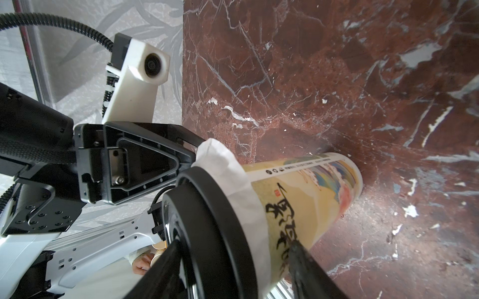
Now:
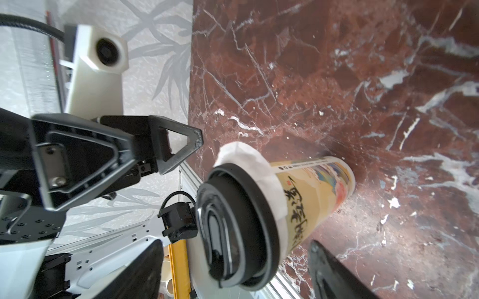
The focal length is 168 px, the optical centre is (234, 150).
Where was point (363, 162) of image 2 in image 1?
[373, 161]
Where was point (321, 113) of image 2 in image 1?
[324, 101]
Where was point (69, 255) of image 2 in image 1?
[52, 252]
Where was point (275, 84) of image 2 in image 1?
[272, 67]
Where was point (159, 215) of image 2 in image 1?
[149, 211]
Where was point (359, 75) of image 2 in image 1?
[373, 53]
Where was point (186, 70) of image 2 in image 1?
[179, 55]
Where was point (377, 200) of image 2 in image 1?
[389, 207]
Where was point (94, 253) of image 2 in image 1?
[78, 251]
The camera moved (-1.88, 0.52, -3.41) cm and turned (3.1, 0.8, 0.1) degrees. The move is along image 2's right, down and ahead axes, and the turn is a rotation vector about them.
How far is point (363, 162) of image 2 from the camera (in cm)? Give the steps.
In image 1: (373, 161)
Lens distortion: small
Without the rotation = (373, 161) rotated by (-3.1, -0.8, -0.1) degrees = (370, 170)
Parallax in y = 170 − 162 = 8 px, too small to triangulate
Estimated depth ≈ 20.4 cm
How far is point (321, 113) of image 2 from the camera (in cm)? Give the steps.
In image 1: (324, 101)
Lens distortion: small
Without the rotation = (324, 101) rotated by (-3.1, -0.8, -0.1) degrees = (320, 111)
Parallax in y = 111 − 113 = -2 px, too small to triangulate
Estimated depth ≈ 23.9 cm
